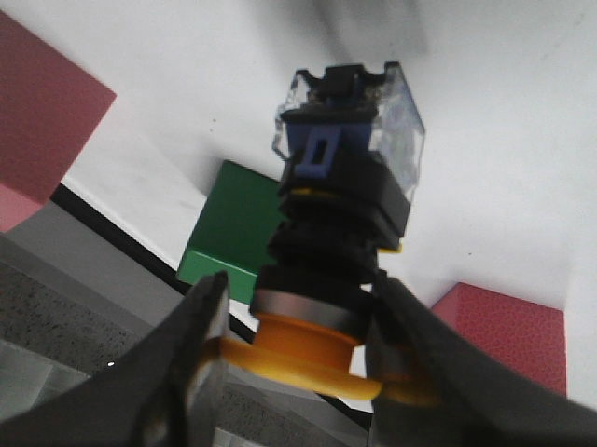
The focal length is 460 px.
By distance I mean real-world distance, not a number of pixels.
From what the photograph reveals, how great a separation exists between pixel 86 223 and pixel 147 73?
0.176 m

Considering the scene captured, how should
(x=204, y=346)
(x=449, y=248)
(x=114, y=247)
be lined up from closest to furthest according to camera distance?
(x=204, y=346) < (x=449, y=248) < (x=114, y=247)

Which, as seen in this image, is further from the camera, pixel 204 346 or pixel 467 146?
pixel 467 146

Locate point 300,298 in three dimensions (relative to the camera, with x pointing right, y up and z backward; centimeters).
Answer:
(0.0, -2.1, -9.8)

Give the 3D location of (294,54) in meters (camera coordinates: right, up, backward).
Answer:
(-0.002, 0.050, -0.153)

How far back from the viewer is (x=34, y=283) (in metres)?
0.282

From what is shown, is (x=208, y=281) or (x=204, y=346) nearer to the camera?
(x=204, y=346)

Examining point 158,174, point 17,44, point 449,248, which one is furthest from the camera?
point 158,174

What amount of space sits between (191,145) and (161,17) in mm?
71

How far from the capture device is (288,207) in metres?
0.113

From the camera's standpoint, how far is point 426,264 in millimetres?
252

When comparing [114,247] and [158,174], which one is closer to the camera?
[158,174]

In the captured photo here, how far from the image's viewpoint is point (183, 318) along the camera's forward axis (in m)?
0.092

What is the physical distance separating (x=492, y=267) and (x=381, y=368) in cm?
15.6

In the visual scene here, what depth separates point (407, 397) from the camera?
0.281ft

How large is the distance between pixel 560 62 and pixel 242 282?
148 millimetres

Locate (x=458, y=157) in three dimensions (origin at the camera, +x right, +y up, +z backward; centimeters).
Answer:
(6.0, 1.7, -17.2)

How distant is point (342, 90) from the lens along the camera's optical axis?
0.375ft

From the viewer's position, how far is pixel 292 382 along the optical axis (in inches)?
3.58

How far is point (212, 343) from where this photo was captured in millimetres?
96

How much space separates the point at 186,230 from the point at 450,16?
22.7cm

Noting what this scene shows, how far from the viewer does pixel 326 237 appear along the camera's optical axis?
10.5 centimetres

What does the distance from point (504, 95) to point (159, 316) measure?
12.83 inches
